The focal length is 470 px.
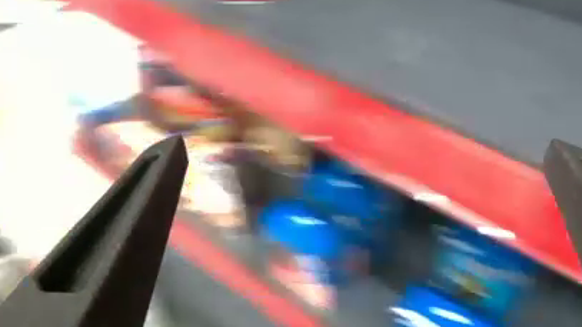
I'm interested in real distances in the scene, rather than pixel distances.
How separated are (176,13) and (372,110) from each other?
17.7 centimetres

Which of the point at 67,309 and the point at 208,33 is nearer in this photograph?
the point at 67,309

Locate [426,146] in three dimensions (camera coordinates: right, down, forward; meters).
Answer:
(0.078, -0.010, 0.263)

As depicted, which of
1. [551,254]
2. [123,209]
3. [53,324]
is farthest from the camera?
[551,254]

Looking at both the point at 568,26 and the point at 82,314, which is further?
the point at 568,26

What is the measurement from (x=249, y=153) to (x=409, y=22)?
34.1 centimetres

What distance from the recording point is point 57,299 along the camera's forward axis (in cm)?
7.8

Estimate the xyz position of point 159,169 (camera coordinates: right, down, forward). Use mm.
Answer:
(-30, 1, 110)

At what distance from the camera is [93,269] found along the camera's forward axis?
0.087 meters

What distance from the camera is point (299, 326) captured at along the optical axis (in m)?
0.616

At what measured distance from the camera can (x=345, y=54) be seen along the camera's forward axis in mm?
297

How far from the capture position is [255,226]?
674 mm

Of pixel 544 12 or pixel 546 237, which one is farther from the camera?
pixel 544 12

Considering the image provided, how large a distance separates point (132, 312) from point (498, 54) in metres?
0.271

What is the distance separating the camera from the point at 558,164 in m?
0.111

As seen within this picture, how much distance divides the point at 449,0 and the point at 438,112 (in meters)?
0.118

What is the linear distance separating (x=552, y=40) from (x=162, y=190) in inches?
11.21

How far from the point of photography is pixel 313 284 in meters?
0.617

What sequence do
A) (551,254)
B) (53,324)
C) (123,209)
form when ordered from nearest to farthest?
(53,324)
(123,209)
(551,254)

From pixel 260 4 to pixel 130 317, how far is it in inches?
11.54

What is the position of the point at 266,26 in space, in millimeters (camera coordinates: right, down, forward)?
(-16, -95, 328)

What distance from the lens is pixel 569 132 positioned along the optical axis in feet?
0.791

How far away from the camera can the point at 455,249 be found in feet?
1.699
